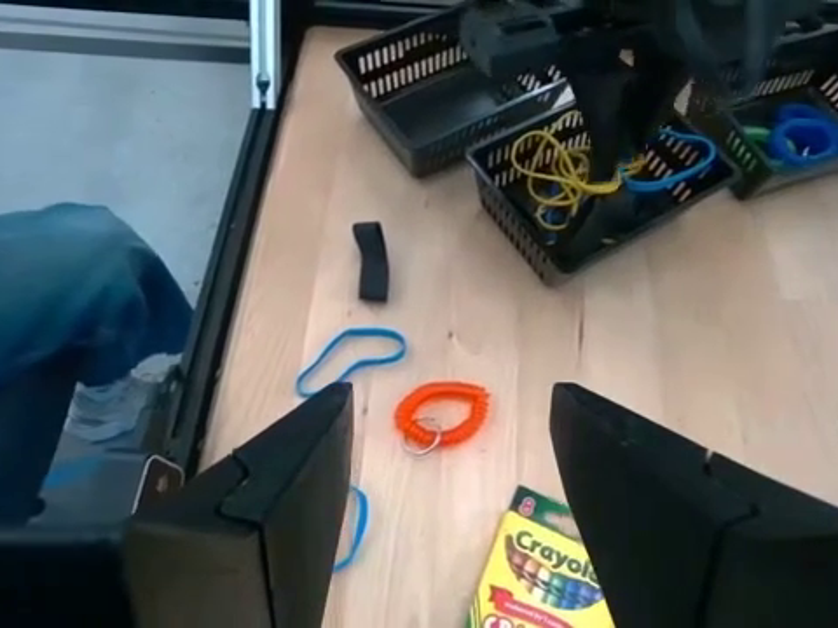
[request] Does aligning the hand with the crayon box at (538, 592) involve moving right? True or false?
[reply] true
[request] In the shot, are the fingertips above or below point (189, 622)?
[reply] above
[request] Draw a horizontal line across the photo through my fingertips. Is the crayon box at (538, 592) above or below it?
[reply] below
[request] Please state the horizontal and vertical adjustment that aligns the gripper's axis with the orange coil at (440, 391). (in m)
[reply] 0.011 m right, then 0.118 m down
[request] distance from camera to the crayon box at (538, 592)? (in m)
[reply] 0.303 m
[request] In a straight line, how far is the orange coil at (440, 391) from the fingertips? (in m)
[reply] 0.252 m
